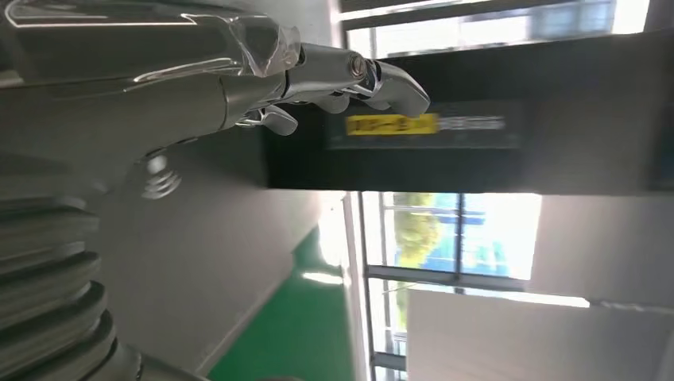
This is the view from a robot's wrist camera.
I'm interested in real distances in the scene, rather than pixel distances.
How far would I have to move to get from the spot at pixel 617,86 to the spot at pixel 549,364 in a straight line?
365 cm
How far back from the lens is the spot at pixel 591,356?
296 cm
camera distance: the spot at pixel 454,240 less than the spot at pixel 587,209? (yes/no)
no
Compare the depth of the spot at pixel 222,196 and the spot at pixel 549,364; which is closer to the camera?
the spot at pixel 222,196
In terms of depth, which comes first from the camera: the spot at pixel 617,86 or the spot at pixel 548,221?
the spot at pixel 617,86
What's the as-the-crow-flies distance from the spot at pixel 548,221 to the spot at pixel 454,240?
86 cm
